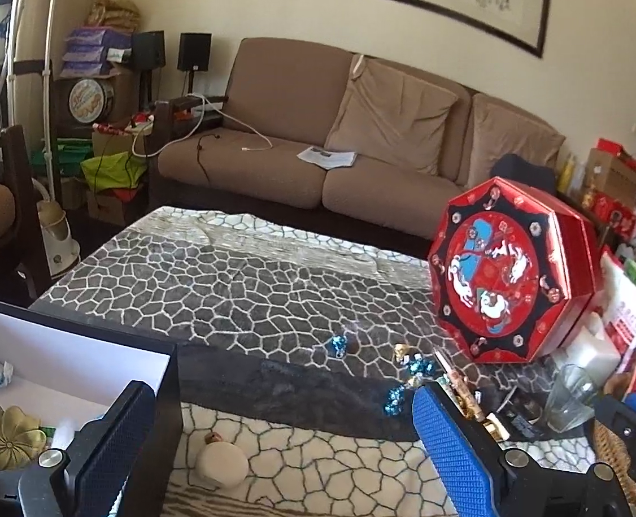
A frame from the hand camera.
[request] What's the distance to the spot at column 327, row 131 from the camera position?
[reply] The spot at column 327, row 131 sits about 60.0 in away.
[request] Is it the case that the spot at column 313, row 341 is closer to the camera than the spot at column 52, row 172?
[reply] yes
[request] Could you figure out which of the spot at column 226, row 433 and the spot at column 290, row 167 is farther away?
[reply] That's the spot at column 290, row 167.
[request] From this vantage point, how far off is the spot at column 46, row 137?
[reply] Estimated at 38.2 in.
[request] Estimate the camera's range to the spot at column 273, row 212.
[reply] I'd say 47.4 in.
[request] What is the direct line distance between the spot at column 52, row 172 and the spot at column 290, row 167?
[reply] They're about 37.2 in apart.
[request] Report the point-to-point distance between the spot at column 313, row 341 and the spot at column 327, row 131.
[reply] About 50.2 in.
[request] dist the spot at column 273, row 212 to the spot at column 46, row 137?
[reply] That's roughly 37.2 in.
